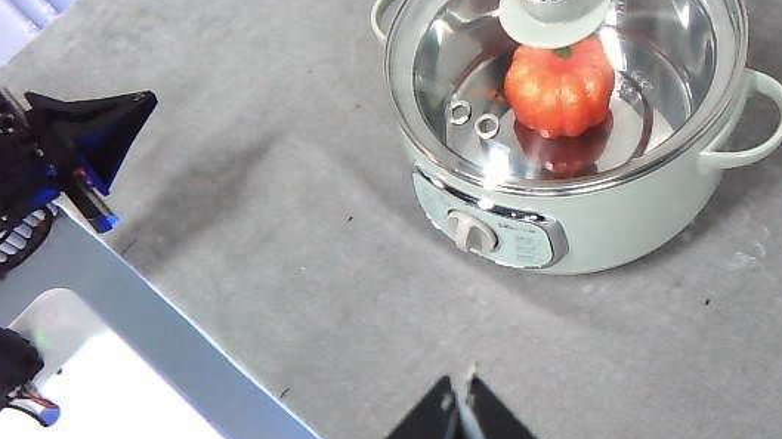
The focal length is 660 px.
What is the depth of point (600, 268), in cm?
48.4
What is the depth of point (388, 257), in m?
0.558
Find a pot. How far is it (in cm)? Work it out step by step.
Position in the image: (587, 203)
Endpoints: (414, 165), (743, 7)
Apparent size = √((743 - 414)² + (165 - 7)²) = 365 px
True size ≈ 23.5 cm
Distance from the camera = focal length × true size / apparent size = 660 × 23.5 / 365 = 42.5 cm
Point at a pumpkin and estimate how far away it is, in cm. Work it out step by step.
Position in the image: (558, 89)
Endpoints: (506, 97), (613, 81)
Apparent size = √((613 - 506)² + (97 - 81)²) = 108 px
True size ≈ 7.7 cm
Distance from the camera = focal length × true size / apparent size = 660 × 7.7 / 108 = 47.1 cm
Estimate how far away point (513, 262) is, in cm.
47.4
